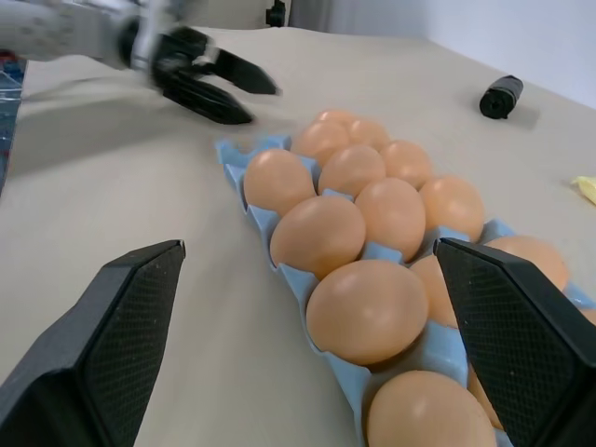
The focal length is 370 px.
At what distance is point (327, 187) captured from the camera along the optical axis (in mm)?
228

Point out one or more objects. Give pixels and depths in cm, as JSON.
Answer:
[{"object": "carton", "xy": [255, 219], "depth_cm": 19.7}]

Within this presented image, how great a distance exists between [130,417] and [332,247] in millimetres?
119

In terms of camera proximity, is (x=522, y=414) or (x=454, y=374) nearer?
(x=522, y=414)

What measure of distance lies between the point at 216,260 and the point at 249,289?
0.029 m

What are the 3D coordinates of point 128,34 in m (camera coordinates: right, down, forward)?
(-0.143, -0.162, 0.321)

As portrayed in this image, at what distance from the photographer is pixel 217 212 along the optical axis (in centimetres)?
25.0

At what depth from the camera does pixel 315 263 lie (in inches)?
6.79

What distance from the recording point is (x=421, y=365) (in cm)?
14.2

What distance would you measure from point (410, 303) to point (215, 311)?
94mm

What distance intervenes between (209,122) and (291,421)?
28.4 centimetres

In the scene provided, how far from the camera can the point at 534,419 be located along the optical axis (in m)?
0.064

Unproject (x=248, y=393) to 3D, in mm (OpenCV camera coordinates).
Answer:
(-18, 72, 154)

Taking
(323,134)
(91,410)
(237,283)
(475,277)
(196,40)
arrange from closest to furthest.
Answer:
(91,410) < (475,277) < (237,283) < (323,134) < (196,40)

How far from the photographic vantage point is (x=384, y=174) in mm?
234

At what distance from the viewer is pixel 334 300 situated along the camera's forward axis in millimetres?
149

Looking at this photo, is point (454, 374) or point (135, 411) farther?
point (454, 374)

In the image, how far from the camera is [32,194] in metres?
0.242
